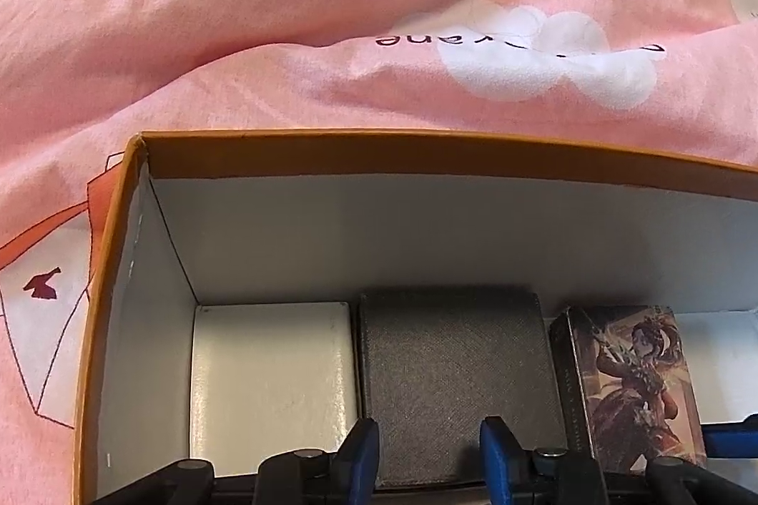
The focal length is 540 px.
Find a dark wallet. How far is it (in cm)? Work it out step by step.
Position in the image: (458, 376)
Edges: (364, 395), (552, 369)
Size in pixels = √((552 − 364)² + (395 − 369)²) = 190 px
Actual size ≈ 7.1 cm
Distance from the camera = focal length × actual size ÷ size in pixels = 540 × 7.1 ÷ 190 = 20.2 cm
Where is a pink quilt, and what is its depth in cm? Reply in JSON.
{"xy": [289, 4], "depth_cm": 23.9}
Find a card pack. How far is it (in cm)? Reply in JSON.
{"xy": [636, 390], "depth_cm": 20.6}
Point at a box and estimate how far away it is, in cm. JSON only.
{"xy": [639, 161], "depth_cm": 14.6}
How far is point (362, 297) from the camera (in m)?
0.198
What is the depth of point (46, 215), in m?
0.184
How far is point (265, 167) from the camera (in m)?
0.130
